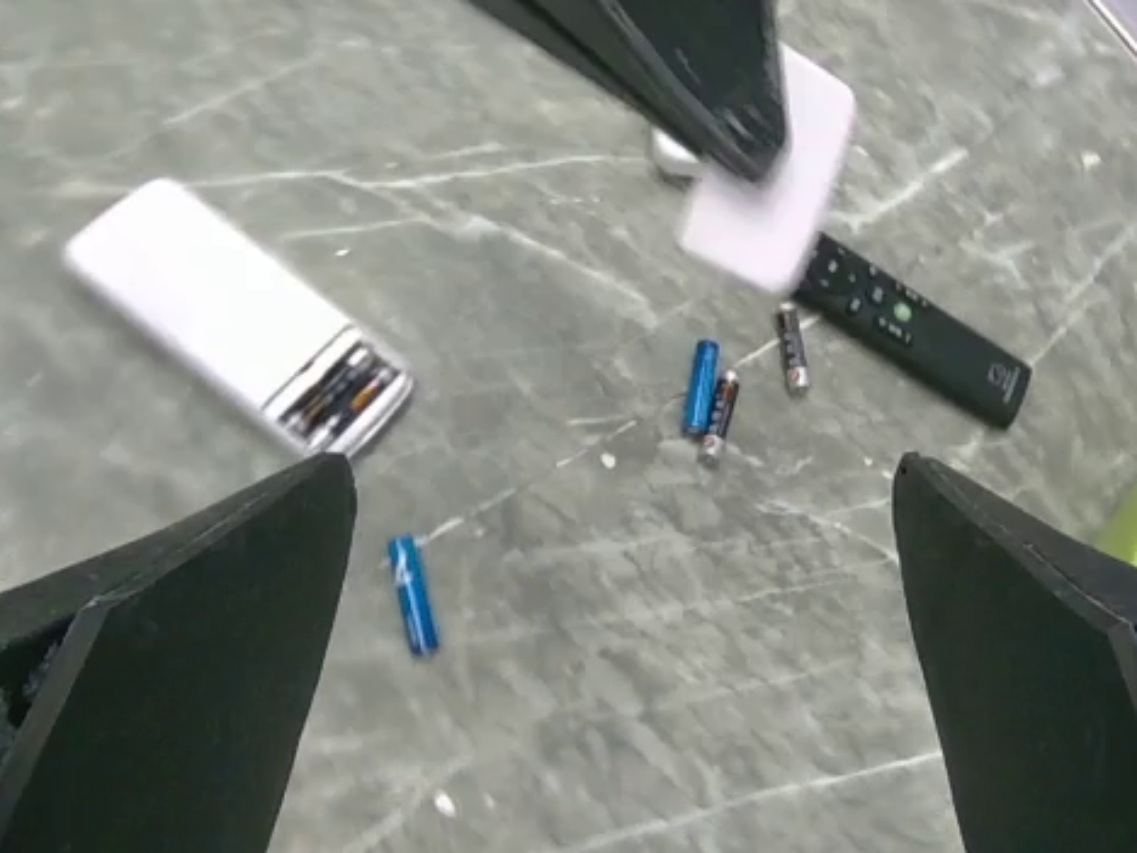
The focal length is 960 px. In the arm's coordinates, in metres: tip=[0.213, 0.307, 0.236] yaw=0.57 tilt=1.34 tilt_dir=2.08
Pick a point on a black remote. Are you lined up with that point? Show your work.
Black remote: at (858, 295)
Spot straight below the gripper: (476, 678)
Offset right in the picture ≈ 0.163 m
Offset up in the picture ≈ 0.180 m
Picture right, in the arm's axes = (cos(yaw), sin(yaw)) = (cos(0.57), sin(0.57)) = (0.842, 0.540)
Picture up, in the arm's axes = (-sin(yaw), cos(yaw)) = (-0.540, 0.842)
Move = offset right * picture right + offset up * picture up = 0.163 * (0.842, 0.540) + 0.180 * (-0.540, 0.842) = (0.040, 0.240) m
New position = tip + move = (0.213, 0.307) + (0.040, 0.240) = (0.253, 0.547) m
Length of the move = sqrt(0.040^2 + 0.240^2) = 0.243 m
Lined up (within 0.02 m)? 0.243 >= 0.02, so no
